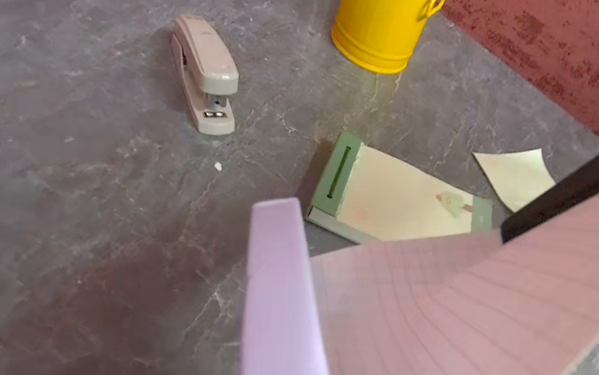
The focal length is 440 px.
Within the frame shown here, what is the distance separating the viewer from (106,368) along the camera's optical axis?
230 mm

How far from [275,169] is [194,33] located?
0.12 metres

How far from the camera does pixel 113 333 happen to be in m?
0.24

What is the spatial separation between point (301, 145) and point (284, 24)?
0.18 meters

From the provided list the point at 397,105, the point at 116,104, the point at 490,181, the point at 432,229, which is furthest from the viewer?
the point at 397,105

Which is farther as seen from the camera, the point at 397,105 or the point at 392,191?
the point at 397,105

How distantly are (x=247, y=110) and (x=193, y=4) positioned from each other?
149 mm

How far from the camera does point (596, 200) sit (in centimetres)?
8.5

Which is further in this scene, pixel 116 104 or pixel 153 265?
pixel 116 104

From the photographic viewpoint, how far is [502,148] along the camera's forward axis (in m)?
0.47

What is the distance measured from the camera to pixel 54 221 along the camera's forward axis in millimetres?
281

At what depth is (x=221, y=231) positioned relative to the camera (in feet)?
1.00

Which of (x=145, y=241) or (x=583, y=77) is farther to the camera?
(x=583, y=77)

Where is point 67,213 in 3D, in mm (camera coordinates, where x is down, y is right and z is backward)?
(17, -139, -287)

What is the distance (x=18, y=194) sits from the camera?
288mm

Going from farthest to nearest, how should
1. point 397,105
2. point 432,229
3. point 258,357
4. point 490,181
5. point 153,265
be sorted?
point 397,105
point 490,181
point 432,229
point 153,265
point 258,357

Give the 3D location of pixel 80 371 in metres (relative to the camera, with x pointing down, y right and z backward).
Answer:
(0.088, -0.109, -0.226)

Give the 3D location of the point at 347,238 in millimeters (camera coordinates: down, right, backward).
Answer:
(37, 37, -327)

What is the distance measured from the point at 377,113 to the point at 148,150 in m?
0.22

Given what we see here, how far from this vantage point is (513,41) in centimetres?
64.9

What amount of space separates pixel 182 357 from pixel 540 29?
622 millimetres

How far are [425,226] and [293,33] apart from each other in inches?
10.33

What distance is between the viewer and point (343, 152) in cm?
36.6
